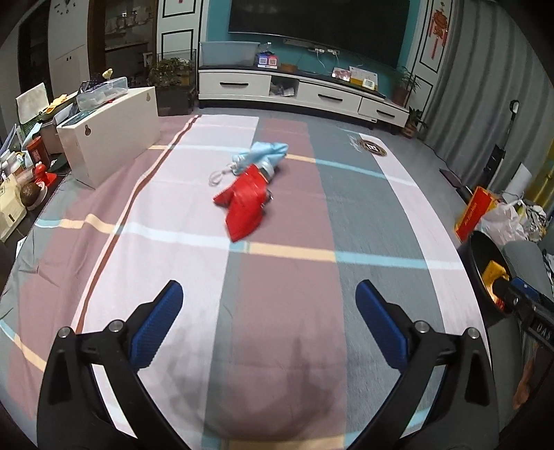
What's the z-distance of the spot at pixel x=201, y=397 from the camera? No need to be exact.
Depth: 12 cm.
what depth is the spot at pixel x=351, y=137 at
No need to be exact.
I'd estimate 49 cm.
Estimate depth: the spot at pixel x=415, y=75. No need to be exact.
Somewhere near 153 cm.
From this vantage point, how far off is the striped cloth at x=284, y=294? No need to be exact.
Depth: 20 cm.
